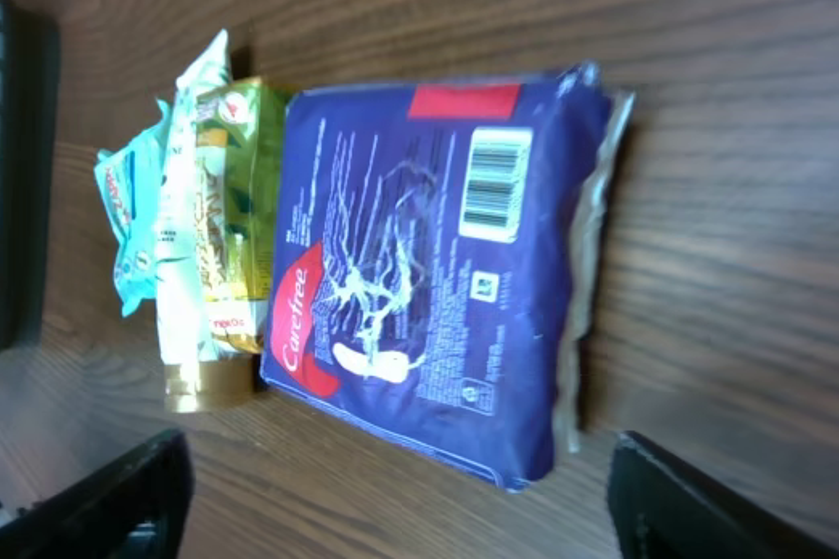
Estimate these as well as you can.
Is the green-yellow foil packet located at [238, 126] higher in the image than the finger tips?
yes

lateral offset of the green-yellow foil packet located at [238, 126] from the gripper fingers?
7.6 centimetres to the left

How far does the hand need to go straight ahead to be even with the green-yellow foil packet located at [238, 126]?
17.8 centimetres

